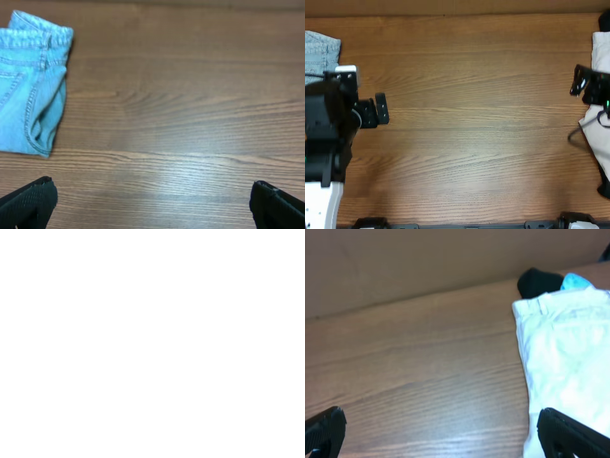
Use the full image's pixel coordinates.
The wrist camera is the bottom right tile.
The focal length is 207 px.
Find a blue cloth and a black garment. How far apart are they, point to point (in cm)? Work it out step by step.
Blue cloth: at (576, 281), depth ≈ 48.8 cm
Black garment: at (538, 282), depth ≈ 51.5 cm
Gap across the image ≈ 7.7 cm
Depth gap = 51.5 - 48.8 = 2.7 cm
Straight-line distance = sqrt(gap across the image^2 + depth gap^2) = sqrt(7.7^2 + 2.7^2) = 8.2 cm
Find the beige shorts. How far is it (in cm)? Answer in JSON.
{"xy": [576, 357], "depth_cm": 38.1}
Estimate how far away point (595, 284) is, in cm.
52.3
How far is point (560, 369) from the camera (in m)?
0.377
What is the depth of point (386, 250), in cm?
45.1
